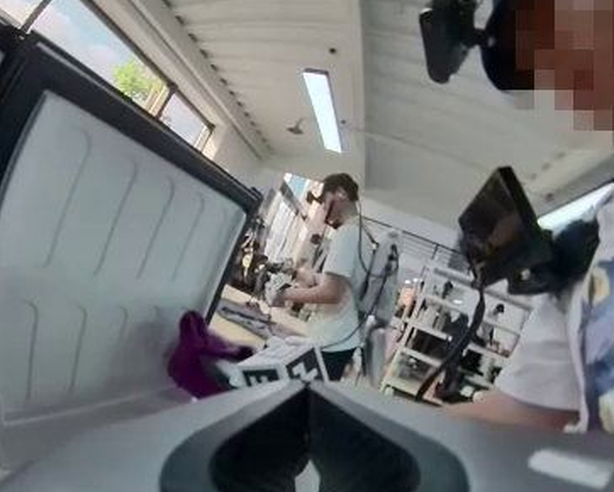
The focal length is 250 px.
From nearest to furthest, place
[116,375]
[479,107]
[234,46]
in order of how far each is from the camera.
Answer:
[116,375] < [479,107] < [234,46]

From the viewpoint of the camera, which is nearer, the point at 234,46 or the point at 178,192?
the point at 178,192

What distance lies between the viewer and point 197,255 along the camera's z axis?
35.8cm

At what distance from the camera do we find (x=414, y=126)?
2.28 meters

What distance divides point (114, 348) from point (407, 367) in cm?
362.5

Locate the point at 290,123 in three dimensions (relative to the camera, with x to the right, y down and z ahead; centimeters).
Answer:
(-20.2, -160.1, 316.2)

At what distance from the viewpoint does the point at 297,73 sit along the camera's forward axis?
220.4cm

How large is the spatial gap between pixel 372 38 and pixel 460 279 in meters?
3.14

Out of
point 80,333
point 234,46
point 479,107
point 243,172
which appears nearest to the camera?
point 80,333

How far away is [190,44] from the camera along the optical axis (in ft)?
6.81

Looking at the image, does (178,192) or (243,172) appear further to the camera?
(243,172)

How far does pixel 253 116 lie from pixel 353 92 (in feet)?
6.06

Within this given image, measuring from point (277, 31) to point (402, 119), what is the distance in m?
1.37

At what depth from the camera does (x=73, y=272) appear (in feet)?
0.64

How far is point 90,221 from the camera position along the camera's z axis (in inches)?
7.86

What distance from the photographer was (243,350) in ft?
1.21

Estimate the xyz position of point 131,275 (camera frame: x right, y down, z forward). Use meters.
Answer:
(-0.207, 0.034, 0.265)

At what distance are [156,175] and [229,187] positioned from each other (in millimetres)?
127

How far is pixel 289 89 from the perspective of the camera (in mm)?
2488

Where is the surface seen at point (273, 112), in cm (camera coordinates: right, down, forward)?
(-41.0, -169.3, 304.6)

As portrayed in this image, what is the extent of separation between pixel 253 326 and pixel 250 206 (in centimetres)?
90.0

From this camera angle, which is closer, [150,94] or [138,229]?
[138,229]

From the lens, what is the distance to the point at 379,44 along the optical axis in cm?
155.6
